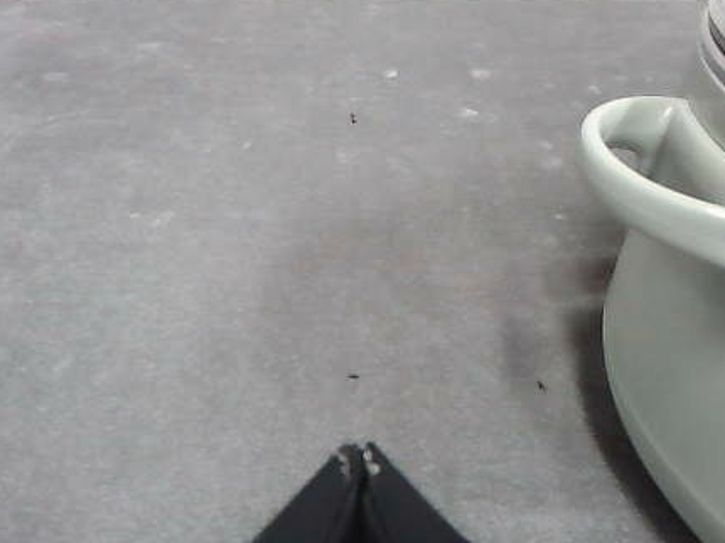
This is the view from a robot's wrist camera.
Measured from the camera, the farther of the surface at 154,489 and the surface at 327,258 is the surface at 327,258.
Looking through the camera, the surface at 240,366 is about 30.5 cm away.
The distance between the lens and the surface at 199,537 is 23.9 cm.
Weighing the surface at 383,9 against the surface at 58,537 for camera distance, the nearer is the surface at 58,537.
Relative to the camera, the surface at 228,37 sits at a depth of 62.7 cm.
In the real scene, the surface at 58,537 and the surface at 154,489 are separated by 3.2 cm, point to point.
